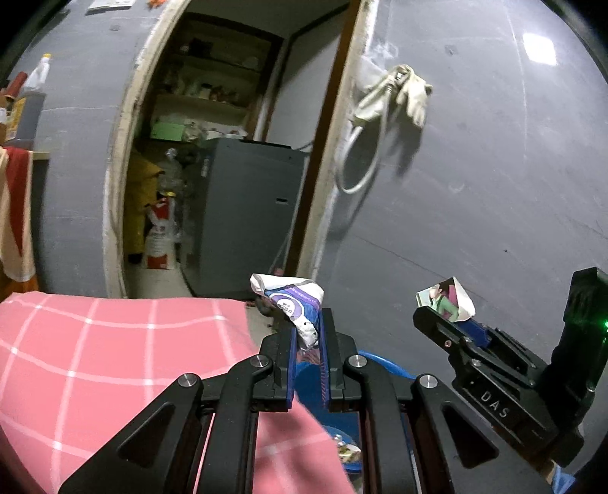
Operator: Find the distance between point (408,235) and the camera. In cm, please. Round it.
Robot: 71
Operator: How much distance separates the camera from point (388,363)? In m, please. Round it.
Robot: 0.42
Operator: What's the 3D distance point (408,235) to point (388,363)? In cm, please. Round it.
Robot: 44
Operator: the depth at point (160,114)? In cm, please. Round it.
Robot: 125
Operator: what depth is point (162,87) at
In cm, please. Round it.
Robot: 116
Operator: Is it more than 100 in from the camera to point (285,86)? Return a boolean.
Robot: False
